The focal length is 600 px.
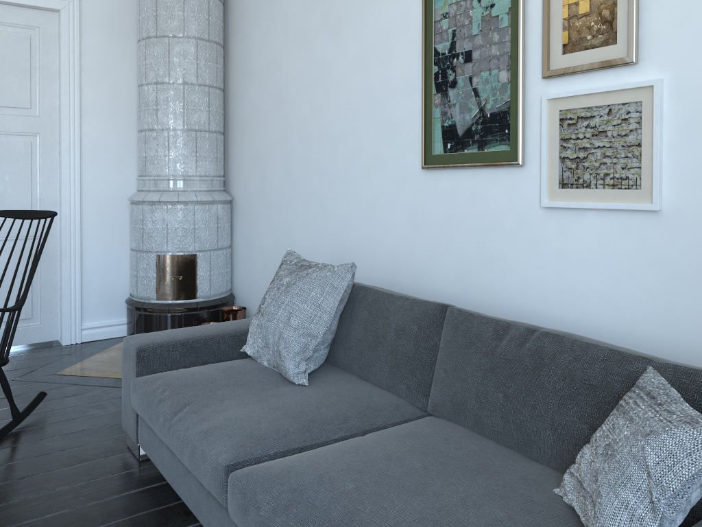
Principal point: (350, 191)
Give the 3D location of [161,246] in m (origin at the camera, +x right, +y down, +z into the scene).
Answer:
(-1.27, 0.37, 4.06)

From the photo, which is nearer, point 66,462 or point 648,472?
point 648,472

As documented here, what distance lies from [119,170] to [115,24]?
1075 mm

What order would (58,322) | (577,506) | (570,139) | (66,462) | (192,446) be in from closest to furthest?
(577,506)
(192,446)
(570,139)
(66,462)
(58,322)

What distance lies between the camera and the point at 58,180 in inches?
169

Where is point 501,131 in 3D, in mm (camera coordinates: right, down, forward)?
(591, -235, 2369)

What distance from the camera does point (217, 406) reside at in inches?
82.8

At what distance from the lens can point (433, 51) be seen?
2681mm

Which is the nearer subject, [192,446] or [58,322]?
[192,446]

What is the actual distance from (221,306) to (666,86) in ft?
10.6

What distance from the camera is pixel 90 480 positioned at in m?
2.33

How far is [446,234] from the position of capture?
2.62 metres

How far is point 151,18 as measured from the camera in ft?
13.5

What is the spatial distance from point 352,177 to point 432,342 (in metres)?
1.25

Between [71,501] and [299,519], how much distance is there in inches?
48.1

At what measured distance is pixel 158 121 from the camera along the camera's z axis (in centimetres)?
410

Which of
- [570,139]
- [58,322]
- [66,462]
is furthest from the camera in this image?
[58,322]

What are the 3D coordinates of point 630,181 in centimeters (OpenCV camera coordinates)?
(90, -3, 194)

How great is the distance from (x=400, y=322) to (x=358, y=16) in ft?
5.43

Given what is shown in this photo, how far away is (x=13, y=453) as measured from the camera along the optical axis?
101 inches

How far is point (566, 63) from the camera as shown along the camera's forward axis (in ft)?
6.94

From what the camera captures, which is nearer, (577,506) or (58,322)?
(577,506)

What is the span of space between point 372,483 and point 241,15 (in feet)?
11.6
